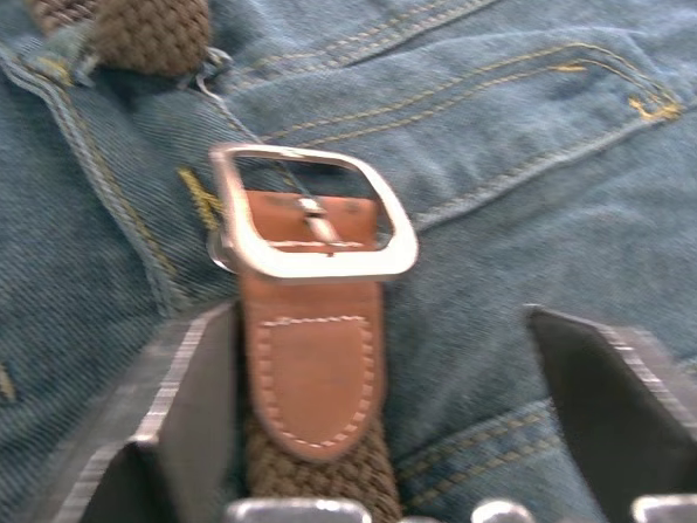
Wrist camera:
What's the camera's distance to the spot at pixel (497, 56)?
Estimated at 157 millimetres.
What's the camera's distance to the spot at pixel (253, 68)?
Estimated at 144 millimetres.
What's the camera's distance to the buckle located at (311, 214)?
Estimated at 105 millimetres.
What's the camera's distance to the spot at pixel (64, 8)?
Estimated at 125 millimetres.
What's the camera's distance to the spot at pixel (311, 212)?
Estimated at 105 millimetres.
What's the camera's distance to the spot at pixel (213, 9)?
Estimated at 150 millimetres.
